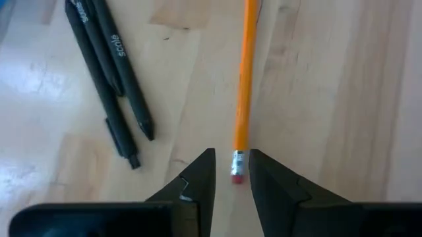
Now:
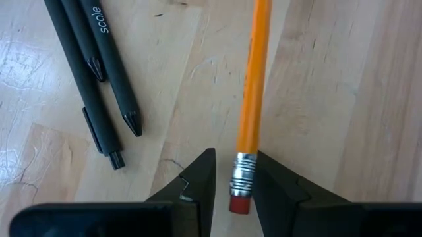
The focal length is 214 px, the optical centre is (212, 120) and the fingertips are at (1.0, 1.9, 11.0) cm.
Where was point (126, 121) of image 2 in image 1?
[141, 128]
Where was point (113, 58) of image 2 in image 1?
[129, 76]
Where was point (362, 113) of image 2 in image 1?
[341, 114]
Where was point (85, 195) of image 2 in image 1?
[108, 192]
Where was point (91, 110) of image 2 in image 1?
[112, 120]
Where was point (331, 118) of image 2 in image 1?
[314, 120]
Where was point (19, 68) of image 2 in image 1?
[53, 88]
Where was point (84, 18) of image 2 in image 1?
[105, 45]
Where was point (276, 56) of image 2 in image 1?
[265, 69]
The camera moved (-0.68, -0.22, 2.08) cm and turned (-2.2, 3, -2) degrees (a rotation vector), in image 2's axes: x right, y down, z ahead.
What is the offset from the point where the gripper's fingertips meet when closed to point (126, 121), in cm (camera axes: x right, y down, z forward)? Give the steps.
Same point in image 1: (141, 128)
Lens distortion: small
Corrected for the turn = (141, 128) rotated by (2.2, -3, 2) degrees = (128, 117)
Disparity in y = 117 - 121 = -4 px, too small to triangulate
Depth ≈ 11.7 cm
Right of the camera = (x - centre x) · depth / focal length = (126 - 212) · 11.7 / 214 = -4.7 cm
Down from the camera = (y - centre y) · depth / focal length = (121 - 120) · 11.7 / 214 = 0.1 cm
Offset = (right, down, depth) - fingertips = (-4.7, 0.1, 11.7) - (1.0, 1.9, 11.0) = (-5.7, -1.8, 0.7) cm
If I closed now, would that point be between the fingertips? no
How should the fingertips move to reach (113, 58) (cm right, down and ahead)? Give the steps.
Same point in image 1: (129, 76)
Lens distortion: small
Corrected for the turn = (129, 76) rotated by (2.2, -3, 2) degrees = (117, 63)
Disparity in y = 63 - 58 = 5 px, too small to triangulate
Depth ≈ 12.2 cm
Right of the camera = (x - centre x) · depth / focal length = (113 - 212) · 12.2 / 214 = -5.6 cm
Down from the camera = (y - centre y) · depth / focal length = (58 - 120) · 12.2 / 214 = -3.5 cm
Offset = (right, down, depth) - fingertips = (-5.6, -3.5, 12.2) - (1.0, 1.9, 11.0) = (-6.6, -5.4, 1.2) cm
If I closed now, would that point be between the fingertips? no
